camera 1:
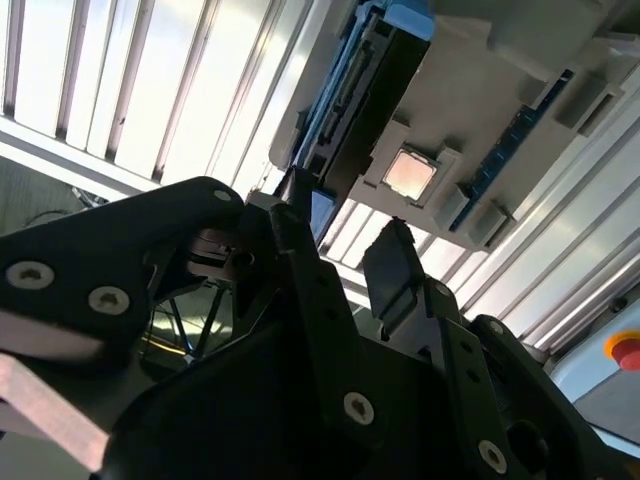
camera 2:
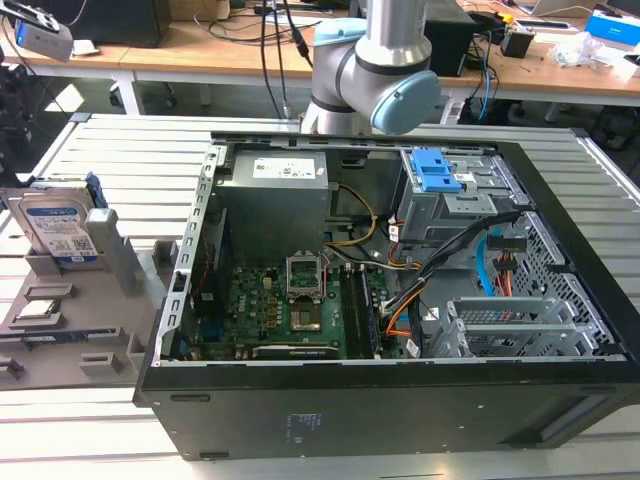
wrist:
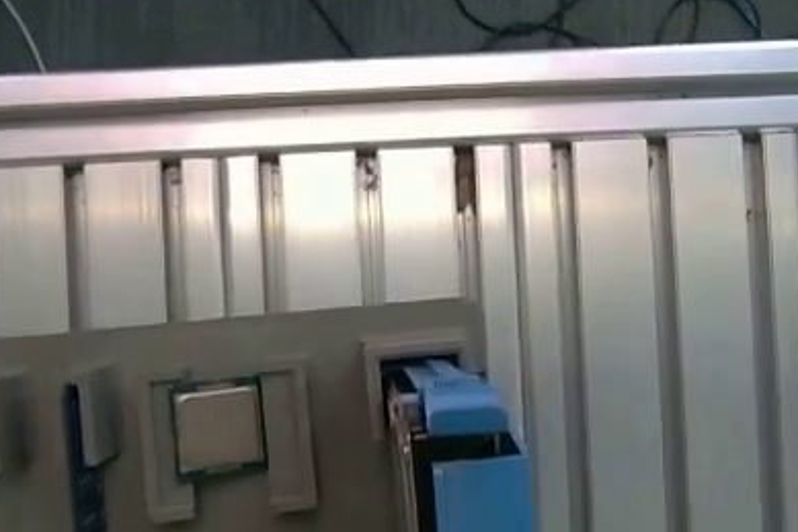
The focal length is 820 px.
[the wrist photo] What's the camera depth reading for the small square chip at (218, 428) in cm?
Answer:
31.2
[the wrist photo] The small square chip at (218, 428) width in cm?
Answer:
3.2
